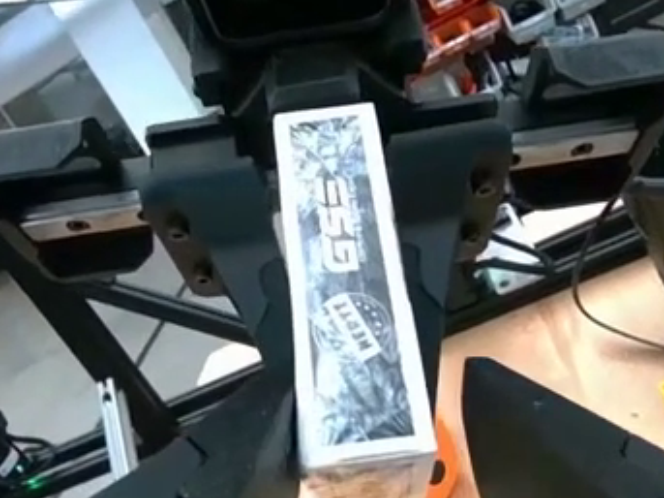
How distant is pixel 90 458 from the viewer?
0.732m

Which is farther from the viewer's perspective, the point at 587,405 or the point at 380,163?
the point at 587,405

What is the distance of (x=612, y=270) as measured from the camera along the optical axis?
0.571 metres

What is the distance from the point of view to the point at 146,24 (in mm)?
4791

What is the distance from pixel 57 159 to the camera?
0.158m

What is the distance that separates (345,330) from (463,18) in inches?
84.04

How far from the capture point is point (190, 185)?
15.3 centimetres

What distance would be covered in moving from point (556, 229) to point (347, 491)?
0.613m

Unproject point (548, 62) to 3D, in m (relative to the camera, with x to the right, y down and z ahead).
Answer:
(0.054, -0.047, 0.160)

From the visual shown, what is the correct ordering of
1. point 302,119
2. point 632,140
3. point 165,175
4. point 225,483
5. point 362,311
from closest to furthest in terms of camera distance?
point 225,483 < point 362,311 < point 302,119 < point 165,175 < point 632,140

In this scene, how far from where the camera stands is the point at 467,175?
15.2 cm

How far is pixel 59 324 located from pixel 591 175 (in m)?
0.568

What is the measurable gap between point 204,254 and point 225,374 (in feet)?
1.960

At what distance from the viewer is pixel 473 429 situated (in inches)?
3.83

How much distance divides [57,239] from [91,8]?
16.909 feet

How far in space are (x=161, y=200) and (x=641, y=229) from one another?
15.22 inches

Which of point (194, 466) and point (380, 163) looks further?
point (380, 163)

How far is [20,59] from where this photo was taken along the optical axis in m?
4.622

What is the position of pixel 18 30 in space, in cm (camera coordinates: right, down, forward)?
(-231.5, -161.1, 459.4)

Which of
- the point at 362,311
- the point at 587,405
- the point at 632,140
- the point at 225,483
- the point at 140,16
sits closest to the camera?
the point at 225,483

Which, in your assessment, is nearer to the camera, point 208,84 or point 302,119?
point 302,119

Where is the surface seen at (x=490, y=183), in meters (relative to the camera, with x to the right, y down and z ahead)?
(0.040, -0.016, 0.158)

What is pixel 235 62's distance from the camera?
6.60 inches
